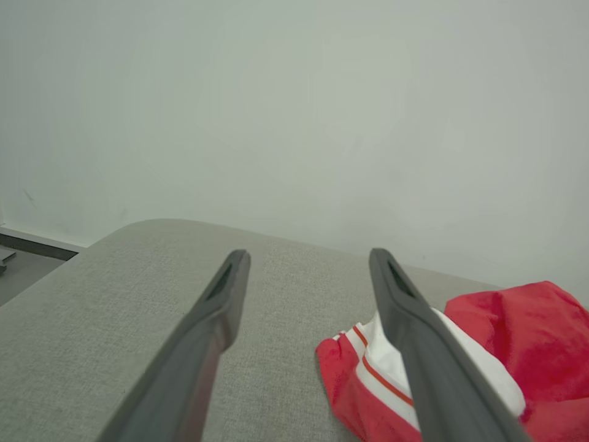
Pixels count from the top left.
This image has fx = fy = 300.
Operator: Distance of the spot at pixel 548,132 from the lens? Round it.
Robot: 58 cm, roughly.
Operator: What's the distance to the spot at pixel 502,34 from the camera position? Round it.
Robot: Somewhere near 53 cm.
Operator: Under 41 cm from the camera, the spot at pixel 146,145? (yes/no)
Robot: no
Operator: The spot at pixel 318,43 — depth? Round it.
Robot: It's about 57 cm away.
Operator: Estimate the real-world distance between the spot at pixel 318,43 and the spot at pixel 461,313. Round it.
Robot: About 53 cm, straight-line.
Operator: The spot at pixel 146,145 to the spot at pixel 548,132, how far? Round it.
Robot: Estimated: 85 cm.
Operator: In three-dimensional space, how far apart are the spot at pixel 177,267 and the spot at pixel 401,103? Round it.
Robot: Best guess: 51 cm.
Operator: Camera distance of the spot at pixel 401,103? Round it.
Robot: I'd say 59 cm.
